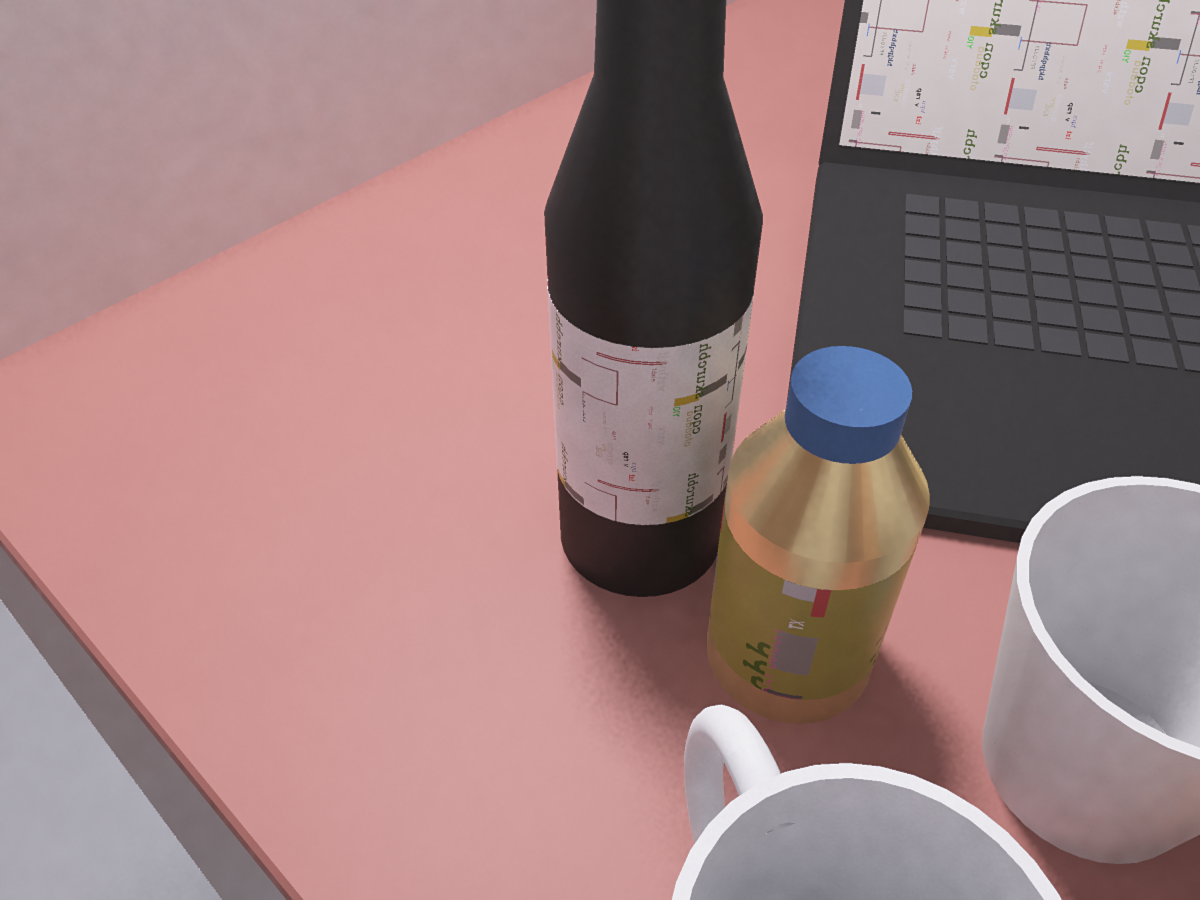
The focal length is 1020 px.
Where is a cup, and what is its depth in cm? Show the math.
Position in the image: (1126, 648)
Edges: (1091, 482), (1091, 859)
Size in the image = 859 − 482 = 377 px
True size ≈ 10.8 cm
Distance = focal length × true size / size in the image = 1020 × 10.8 / 377 = 29.2 cm
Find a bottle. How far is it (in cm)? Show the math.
Position in the image: (816, 539)
Edges: (724, 503), (909, 564)
Size in the image = √((909 − 724)² + (564 − 503)²) = 195 px
True size ≈ 5.2 cm
Distance = focal length × true size / size in the image = 1020 × 5.2 / 195 = 27.2 cm
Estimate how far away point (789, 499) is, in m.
0.26
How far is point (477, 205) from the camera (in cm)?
53.0
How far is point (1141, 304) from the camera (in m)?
0.45
